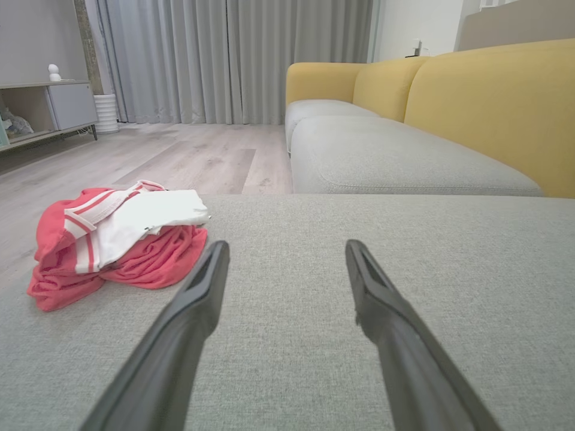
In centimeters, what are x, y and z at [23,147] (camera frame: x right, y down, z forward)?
(-224.3, -58.0, 241.5)

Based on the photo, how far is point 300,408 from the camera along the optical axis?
167 mm

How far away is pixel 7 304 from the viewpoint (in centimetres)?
25.1

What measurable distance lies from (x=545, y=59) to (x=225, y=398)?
1.08 meters

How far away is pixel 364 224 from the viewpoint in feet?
1.19

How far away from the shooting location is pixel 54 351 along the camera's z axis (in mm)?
201

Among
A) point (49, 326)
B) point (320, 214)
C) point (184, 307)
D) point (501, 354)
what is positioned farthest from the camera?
point (320, 214)

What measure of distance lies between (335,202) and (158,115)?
12.616 ft

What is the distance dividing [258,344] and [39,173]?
2.24 meters

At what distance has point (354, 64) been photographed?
108.78 inches

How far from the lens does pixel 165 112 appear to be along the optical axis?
3.67 metres

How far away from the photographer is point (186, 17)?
327.9 centimetres

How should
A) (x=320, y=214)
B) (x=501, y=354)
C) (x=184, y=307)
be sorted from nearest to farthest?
(x=184, y=307) < (x=501, y=354) < (x=320, y=214)

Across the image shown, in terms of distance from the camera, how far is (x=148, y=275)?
0.26 metres

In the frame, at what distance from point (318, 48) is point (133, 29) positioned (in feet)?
6.90

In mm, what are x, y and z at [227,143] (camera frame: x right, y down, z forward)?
(-532, -633, 2614)

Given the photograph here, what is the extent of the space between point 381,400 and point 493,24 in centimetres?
185.3

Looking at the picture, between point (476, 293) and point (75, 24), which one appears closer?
point (476, 293)

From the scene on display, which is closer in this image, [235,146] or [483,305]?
[483,305]

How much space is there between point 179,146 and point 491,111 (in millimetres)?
2210

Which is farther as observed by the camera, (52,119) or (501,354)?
(52,119)

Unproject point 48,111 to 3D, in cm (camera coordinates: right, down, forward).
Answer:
(-177.5, -77.4, 213.2)

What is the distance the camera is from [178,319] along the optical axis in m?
0.07
